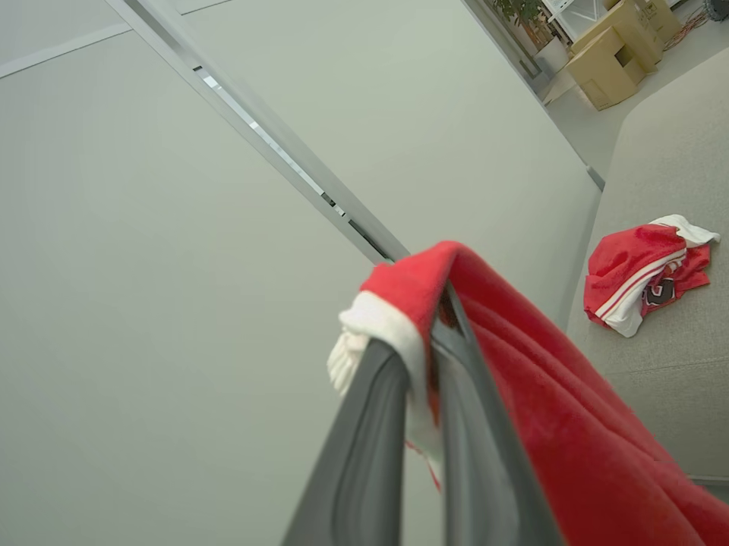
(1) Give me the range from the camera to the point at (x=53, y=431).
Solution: I'd estimate 487 millimeters.
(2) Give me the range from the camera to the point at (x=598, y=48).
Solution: I'd estimate 2092 millimeters.
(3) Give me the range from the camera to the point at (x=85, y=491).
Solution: I'd estimate 486 millimeters.
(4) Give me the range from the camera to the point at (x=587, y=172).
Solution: I'd estimate 1310 millimeters.
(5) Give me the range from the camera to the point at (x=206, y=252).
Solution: I'd estimate 638 millimeters.
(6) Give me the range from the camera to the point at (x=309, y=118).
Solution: I'd estimate 800 millimeters.
